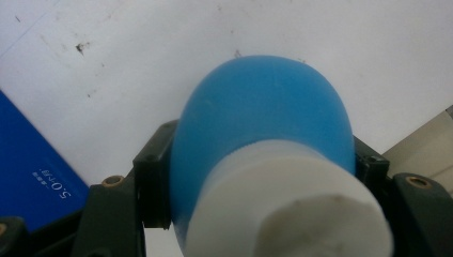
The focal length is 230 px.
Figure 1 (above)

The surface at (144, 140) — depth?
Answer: 22.6 cm.
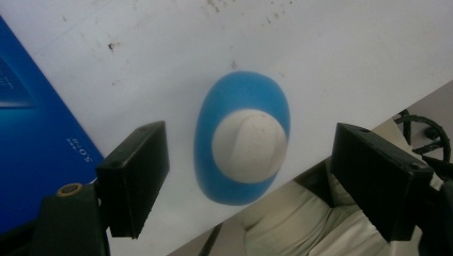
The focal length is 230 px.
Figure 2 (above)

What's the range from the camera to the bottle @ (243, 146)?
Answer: 9.1 cm.
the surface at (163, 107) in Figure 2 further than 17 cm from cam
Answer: Yes.
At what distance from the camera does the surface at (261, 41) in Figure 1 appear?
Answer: 21.0 cm.
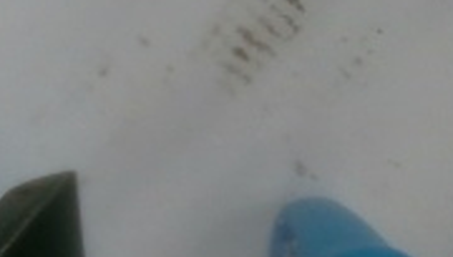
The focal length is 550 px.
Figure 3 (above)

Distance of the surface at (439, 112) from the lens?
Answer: 34.7 cm.
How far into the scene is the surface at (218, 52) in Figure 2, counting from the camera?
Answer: 27.4 cm.
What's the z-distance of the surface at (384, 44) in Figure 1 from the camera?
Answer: 21.0 cm.
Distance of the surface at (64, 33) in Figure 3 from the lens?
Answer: 34.9 cm.
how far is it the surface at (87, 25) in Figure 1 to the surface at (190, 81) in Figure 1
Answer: 10.4 cm.
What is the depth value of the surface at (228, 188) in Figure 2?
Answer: 11.9 cm.
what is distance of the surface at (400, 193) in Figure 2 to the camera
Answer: 7.0 cm.
